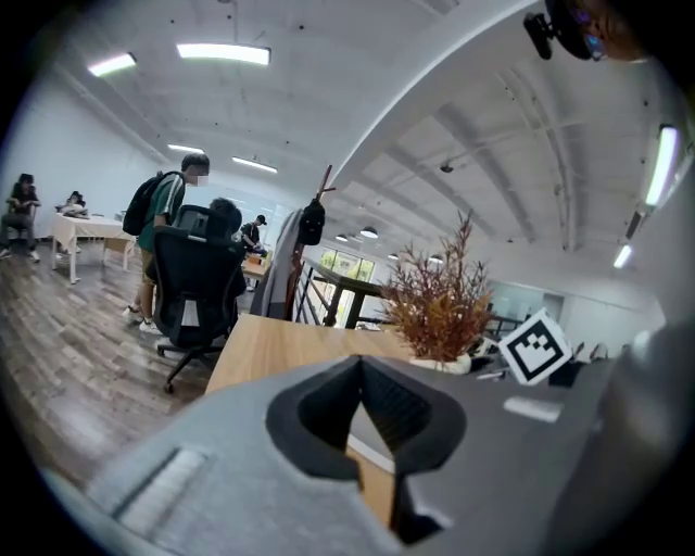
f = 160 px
In terms of depth, which comes first from the camera: the spot at pixel (501, 277) or the spot at pixel (324, 135)? Answer: spot at pixel (324, 135)
Is the gap between the camera and the spot at pixel (452, 206) smaller than 2 metres? Answer: no
Looking at this photo, is the spot at pixel (505, 287) farther from the camera than the spot at pixel (239, 156)? Answer: yes
At what distance from the camera does the spot at pixel (218, 343) appear, in metres? Number only. Answer: 1.04
